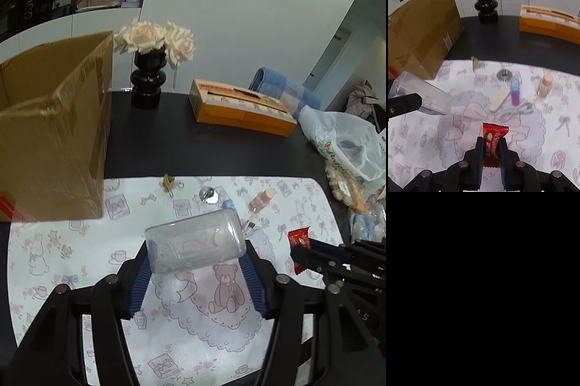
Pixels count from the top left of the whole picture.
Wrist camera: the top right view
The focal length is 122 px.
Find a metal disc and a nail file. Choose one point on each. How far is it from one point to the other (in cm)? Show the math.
Metal disc: pixel (504, 75), depth ≈ 28.7 cm
Nail file: pixel (499, 99), depth ≈ 25.5 cm
Offset across the image ≈ 6.5 cm
Depth offset = 28.7 - 25.5 = 3.2 cm
Total distance = sqrt(offset across the image^2 + depth offset^2) = sqrt(6.5^2 + 3.2^2) = 7.2 cm
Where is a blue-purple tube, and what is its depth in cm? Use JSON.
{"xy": [515, 91], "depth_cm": 24.6}
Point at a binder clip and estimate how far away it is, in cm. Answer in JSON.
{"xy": [475, 63], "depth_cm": 28.9}
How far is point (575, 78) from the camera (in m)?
0.259
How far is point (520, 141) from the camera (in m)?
0.223
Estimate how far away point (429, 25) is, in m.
0.232
